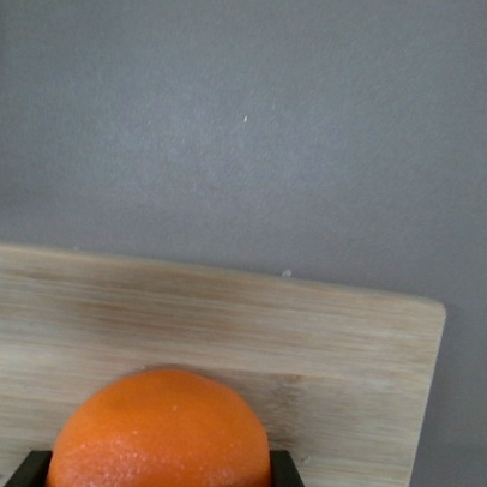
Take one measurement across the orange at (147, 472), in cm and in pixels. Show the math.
True size ≈ 6.5 cm
Edge pixels: (48, 472), (270, 472)
Size in pixels = 270 − 48 = 222 px
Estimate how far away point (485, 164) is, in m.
0.182
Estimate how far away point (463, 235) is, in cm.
18.6
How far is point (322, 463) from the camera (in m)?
0.184
